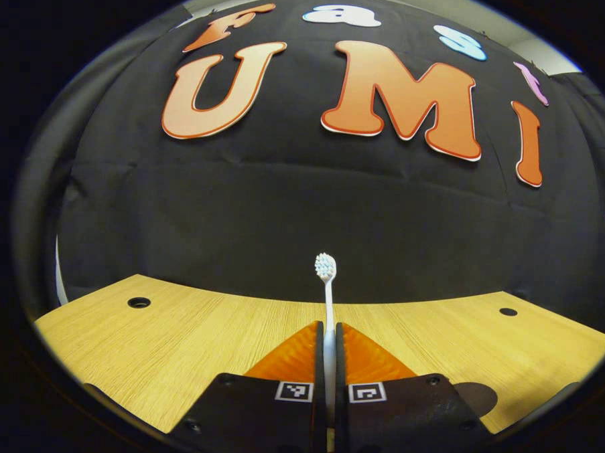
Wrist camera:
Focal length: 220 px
<question>If I'm looking through this camera, how far away is the spot at (293, 273)? [metres] Digits only.</question>
<answer>0.473</answer>
<question>What is the depth value of the spot at (242, 166)? [metres] Digits only.</question>
<answer>0.423</answer>
<question>Distance of the spot at (360, 223) relative to the spot at (242, 166)? [metres] Digits only.</question>
<answer>0.287</answer>
<question>Estimate the distance from the camera to the spot at (399, 206). [metres] Digits only.</question>
<answer>0.430</answer>
<question>need distance the spot at (293, 273) to the spot at (384, 336)
[metres] Digits only.</question>
<answer>0.249</answer>
<question>Please identify which of the spot at (360, 223) and the spot at (384, 336) is nearest the camera.</question>
<answer>spot at (384, 336)</answer>
<question>From where the camera stands, is the spot at (440, 253) or the spot at (437, 352) closer?</question>
<answer>spot at (437, 352)</answer>
